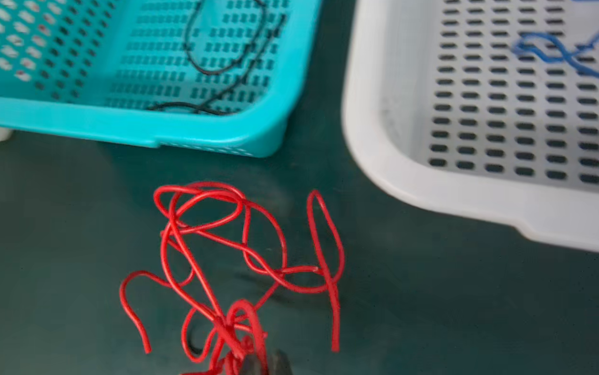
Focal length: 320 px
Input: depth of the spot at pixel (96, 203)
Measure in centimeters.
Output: Around 25.9 cm
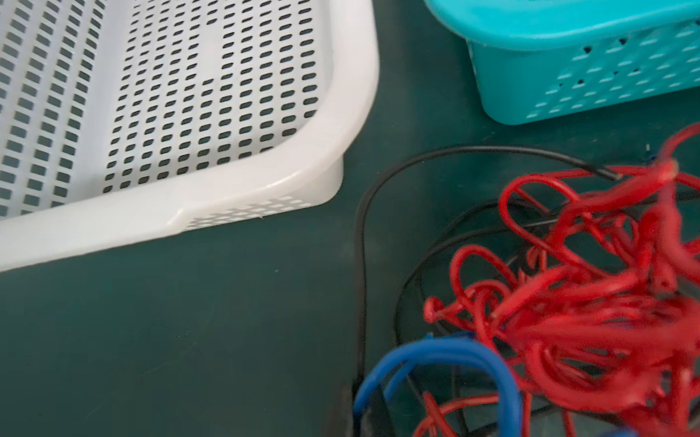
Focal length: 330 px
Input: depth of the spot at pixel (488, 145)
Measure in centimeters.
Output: Around 18.6 cm
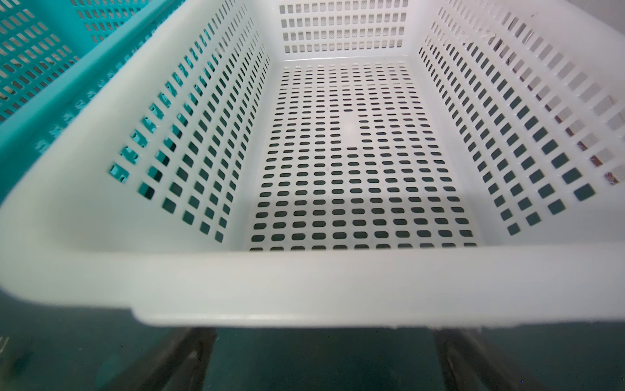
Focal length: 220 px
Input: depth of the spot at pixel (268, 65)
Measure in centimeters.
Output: Around 27.9 cm
